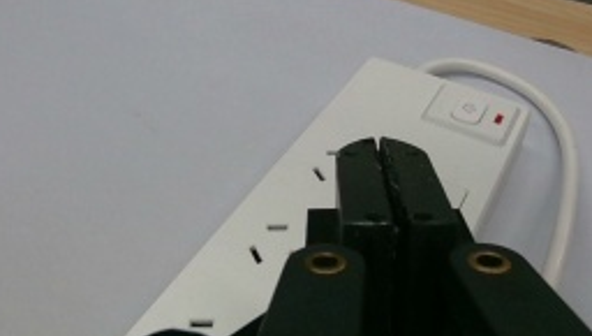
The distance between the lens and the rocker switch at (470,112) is 22.1 centimeters.
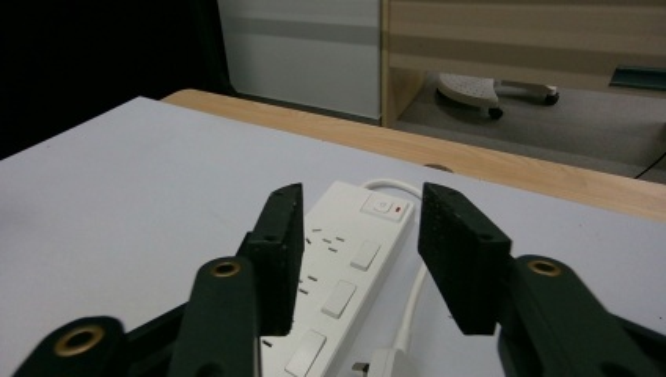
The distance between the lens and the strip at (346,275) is 25.5 centimeters.
